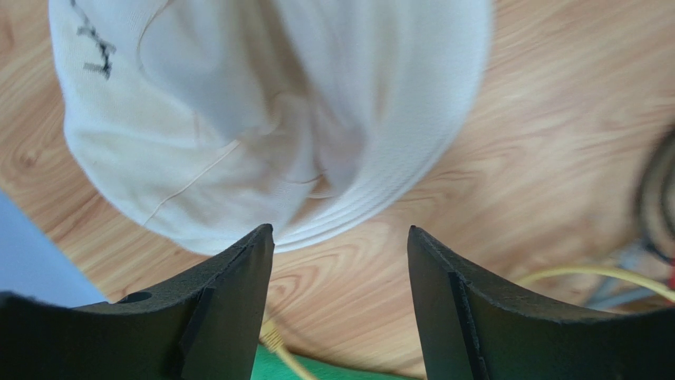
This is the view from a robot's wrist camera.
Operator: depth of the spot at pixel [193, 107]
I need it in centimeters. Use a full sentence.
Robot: From the viewpoint of this photo, the spot at pixel [193, 107] is 15.1 cm away.
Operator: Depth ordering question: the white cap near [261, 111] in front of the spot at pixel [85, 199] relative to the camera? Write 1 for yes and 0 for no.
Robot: 1
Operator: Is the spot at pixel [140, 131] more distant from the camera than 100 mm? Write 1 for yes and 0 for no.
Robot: 1
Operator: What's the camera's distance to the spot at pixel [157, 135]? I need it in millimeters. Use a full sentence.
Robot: Measured from the camera, the spot at pixel [157, 135] is 174 mm away.
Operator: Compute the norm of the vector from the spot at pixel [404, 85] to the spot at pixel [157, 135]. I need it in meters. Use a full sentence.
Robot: As the crow flies, the spot at pixel [404, 85] to the spot at pixel [157, 135] is 0.143 m.
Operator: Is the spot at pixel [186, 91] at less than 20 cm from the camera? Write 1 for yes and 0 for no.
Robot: 1
